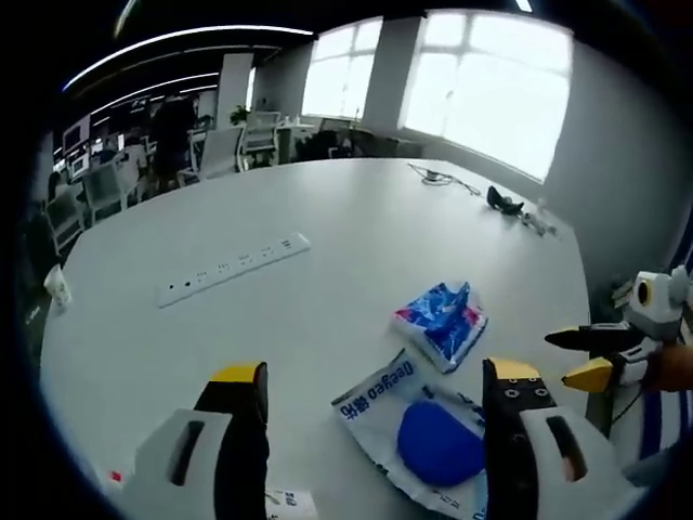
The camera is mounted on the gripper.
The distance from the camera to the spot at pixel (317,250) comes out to 409 millimetres.
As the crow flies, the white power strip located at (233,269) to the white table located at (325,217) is 253 millimetres.
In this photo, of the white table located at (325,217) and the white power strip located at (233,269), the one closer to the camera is the white power strip.
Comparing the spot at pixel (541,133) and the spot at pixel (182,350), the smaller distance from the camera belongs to the spot at pixel (182,350).
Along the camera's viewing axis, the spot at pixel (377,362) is 255 millimetres out.
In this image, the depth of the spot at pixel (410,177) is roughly 959 millimetres.
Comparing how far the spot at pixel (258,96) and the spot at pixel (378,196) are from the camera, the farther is the spot at pixel (258,96).
